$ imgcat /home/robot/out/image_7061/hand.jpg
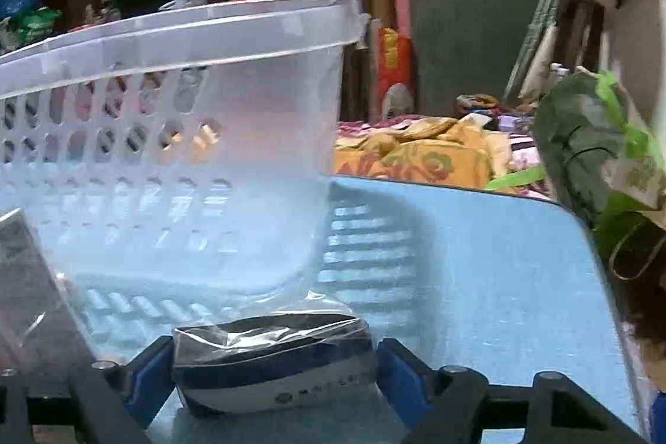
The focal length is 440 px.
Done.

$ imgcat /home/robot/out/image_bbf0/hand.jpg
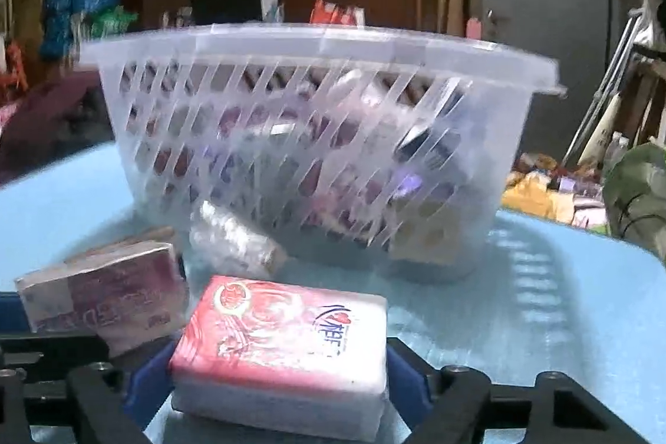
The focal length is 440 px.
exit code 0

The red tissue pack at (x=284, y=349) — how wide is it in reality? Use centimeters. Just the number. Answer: 6.0
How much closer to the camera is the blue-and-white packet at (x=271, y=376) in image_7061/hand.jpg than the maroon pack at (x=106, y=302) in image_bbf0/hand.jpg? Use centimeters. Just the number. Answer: 4.4
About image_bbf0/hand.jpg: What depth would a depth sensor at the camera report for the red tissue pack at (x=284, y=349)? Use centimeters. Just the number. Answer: 12.3
